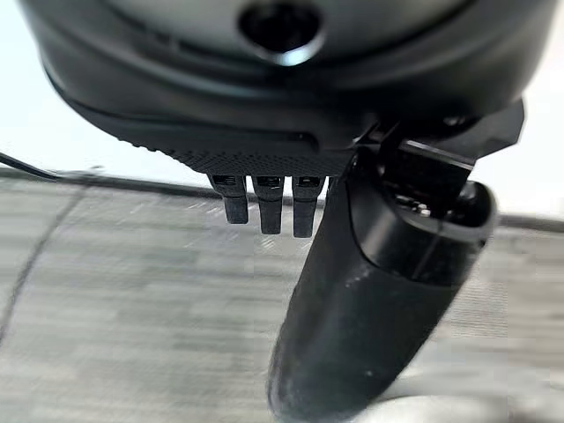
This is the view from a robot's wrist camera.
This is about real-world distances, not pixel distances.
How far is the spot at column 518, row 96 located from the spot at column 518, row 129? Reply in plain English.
The real-world distance between the spot at column 518, row 96 and the spot at column 518, row 129 is approximately 0.014 m.
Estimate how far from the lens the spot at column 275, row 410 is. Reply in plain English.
The camera sees the spot at column 275, row 410 at a depth of 0.110 m.
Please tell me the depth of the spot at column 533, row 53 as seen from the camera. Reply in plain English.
The camera sees the spot at column 533, row 53 at a depth of 0.068 m.
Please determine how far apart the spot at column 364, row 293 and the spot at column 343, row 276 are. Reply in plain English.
The 3D distance between the spot at column 364, row 293 and the spot at column 343, row 276 comes to 0.006 m.
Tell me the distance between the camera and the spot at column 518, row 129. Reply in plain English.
The scene depth at the spot at column 518, row 129 is 0.062 m.
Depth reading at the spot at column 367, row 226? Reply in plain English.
The camera's distance to the spot at column 367, row 226 comes out to 0.058 m.
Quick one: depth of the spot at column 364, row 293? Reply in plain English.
The spot at column 364, row 293 is at a depth of 0.063 m.
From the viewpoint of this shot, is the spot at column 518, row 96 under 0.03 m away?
no
